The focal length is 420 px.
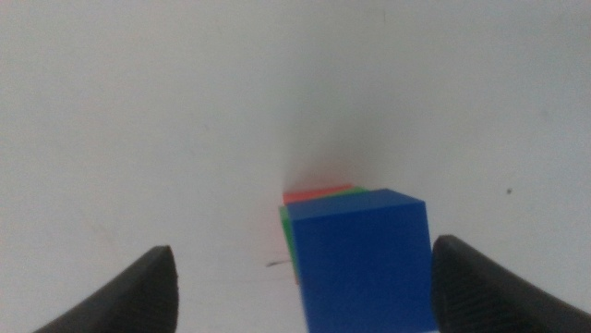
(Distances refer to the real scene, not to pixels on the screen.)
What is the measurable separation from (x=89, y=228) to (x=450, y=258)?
0.234 meters

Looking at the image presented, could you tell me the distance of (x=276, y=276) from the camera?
0.282 m

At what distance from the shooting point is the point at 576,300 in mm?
311

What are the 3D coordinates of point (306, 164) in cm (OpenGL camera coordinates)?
(0.8, 0.2, -28.5)

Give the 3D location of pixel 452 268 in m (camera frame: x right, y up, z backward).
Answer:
(0.039, -0.025, -0.105)

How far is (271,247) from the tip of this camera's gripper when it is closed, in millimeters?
164

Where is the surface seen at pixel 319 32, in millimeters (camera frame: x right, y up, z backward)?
(16, 91, -286)

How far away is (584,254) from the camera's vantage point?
1.021 feet

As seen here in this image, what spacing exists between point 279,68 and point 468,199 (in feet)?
0.533

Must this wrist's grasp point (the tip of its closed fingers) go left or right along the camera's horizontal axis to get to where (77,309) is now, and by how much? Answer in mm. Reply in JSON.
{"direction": "left", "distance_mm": 49}

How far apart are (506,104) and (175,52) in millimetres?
233

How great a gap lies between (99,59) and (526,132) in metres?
0.297

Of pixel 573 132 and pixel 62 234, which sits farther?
pixel 573 132

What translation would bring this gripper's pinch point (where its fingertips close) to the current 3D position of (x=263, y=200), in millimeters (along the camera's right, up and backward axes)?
(-25, 9, -161)

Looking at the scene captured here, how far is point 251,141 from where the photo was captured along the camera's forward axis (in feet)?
0.917

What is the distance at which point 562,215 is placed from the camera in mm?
309

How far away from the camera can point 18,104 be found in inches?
10.22

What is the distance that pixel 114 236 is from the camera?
268 mm

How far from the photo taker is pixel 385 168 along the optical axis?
11.50 inches

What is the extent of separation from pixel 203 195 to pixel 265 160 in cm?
4.7

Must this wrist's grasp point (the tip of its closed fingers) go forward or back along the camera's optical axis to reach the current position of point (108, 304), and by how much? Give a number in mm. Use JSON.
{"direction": "back", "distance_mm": 33}

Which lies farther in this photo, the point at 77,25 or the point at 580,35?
the point at 580,35

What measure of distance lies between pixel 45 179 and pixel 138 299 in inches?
8.19

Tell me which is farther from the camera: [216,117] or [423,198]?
[423,198]

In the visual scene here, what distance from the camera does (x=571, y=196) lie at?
1.016 feet
